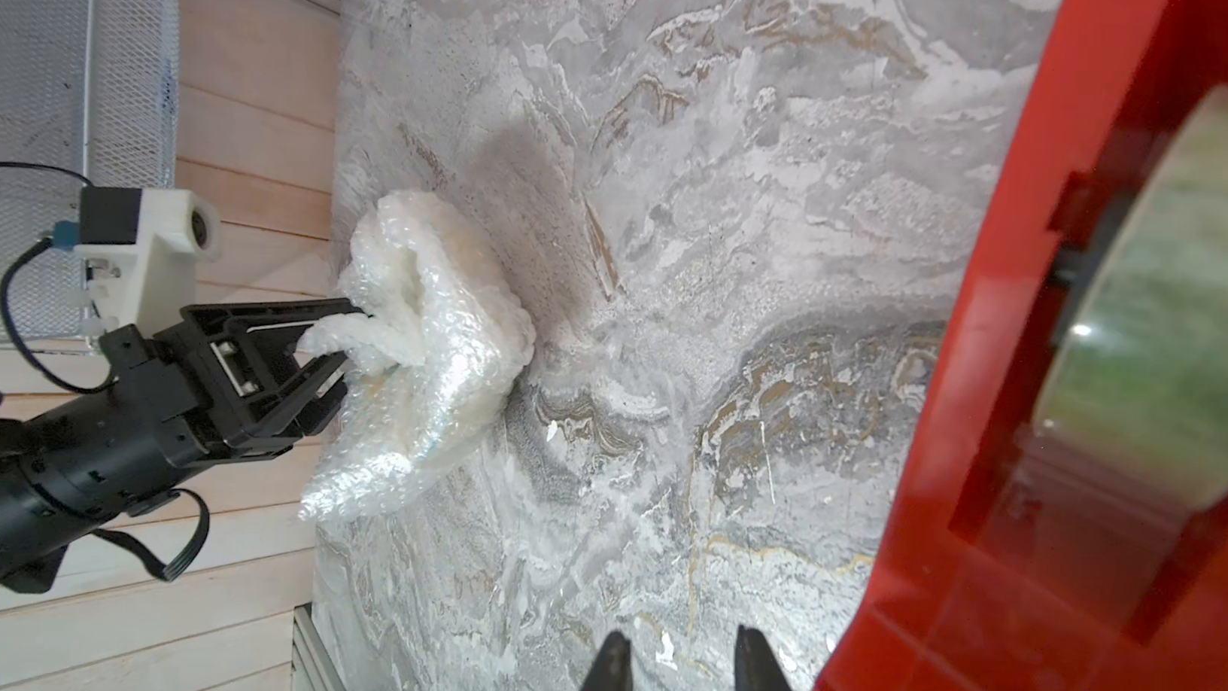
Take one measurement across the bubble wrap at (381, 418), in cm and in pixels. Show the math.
Actual size: about 17.0 cm
Edge pixels: (332, 520), (474, 229)
Apparent size = sqrt((474 - 332)^2 + (520 - 229)^2) = 324 px
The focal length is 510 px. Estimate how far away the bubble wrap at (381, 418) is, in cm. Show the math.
Distance = focal length * actual size / apparent size = 510 * 17.0 / 324 = 26.8 cm
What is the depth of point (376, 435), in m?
0.27
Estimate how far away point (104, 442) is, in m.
0.23
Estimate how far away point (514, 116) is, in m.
0.30
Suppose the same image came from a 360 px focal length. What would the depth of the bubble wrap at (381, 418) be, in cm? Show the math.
Distance = focal length * actual size / apparent size = 360 * 17.0 / 324 = 18.9 cm
